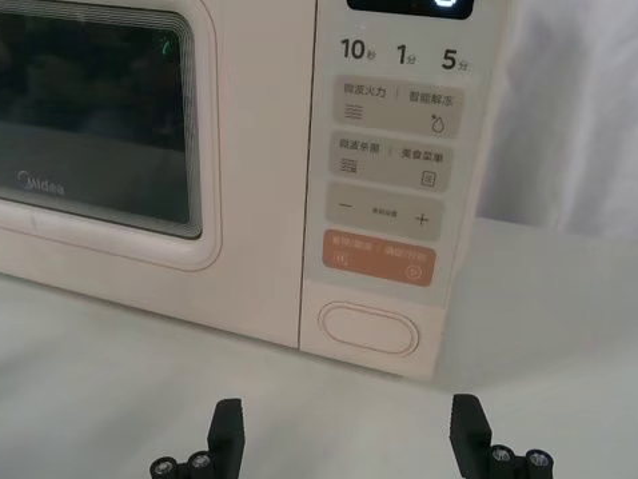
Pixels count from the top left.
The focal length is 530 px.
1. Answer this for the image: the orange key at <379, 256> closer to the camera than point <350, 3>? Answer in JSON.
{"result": false}
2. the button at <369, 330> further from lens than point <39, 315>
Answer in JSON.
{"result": false}
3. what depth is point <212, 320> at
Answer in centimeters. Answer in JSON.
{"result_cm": 33}
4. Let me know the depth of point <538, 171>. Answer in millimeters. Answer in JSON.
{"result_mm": 581}
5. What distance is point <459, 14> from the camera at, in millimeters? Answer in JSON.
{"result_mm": 214}
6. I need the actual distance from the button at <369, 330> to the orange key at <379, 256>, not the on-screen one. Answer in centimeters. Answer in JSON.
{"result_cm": 5}
